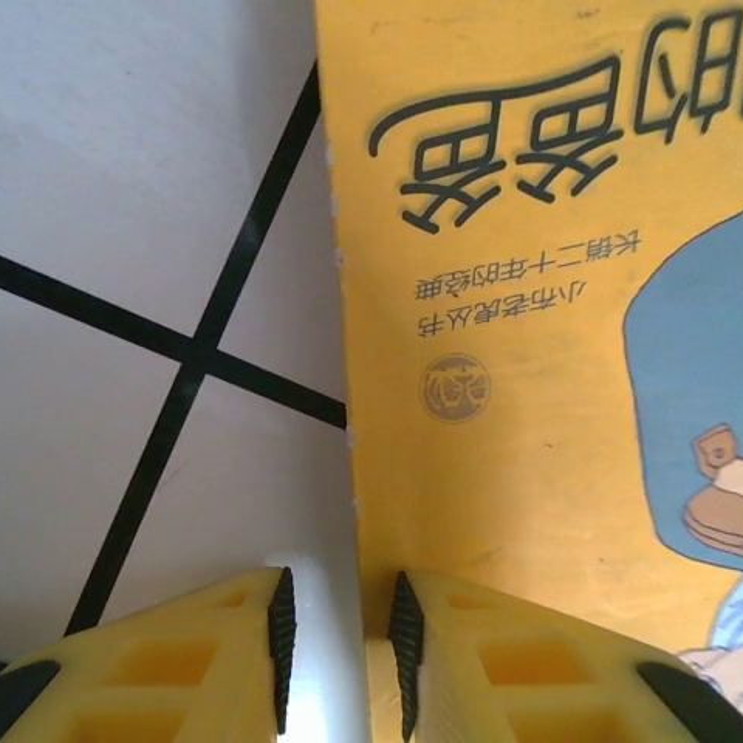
axial distance tip to the yellow-covered paperback book	21 mm
horizontal and vertical fingertip correction for the yellow-covered paperback book	34 mm right, then 56 mm up
